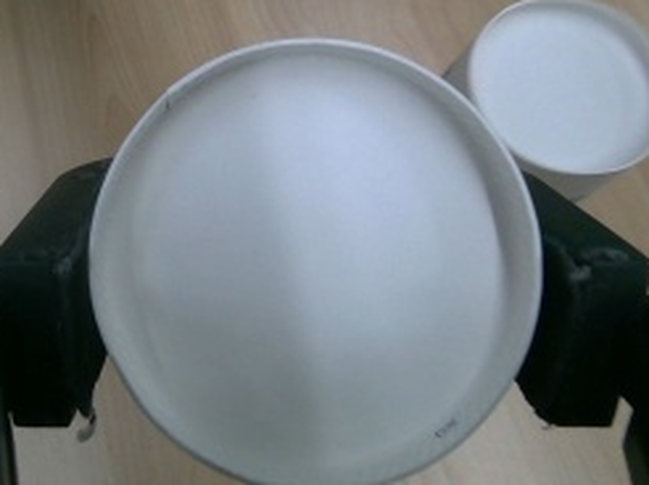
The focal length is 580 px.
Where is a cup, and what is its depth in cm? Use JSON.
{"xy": [565, 77], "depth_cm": 15.5}
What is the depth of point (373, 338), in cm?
7.5
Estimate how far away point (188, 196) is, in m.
0.078
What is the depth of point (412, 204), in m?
0.077
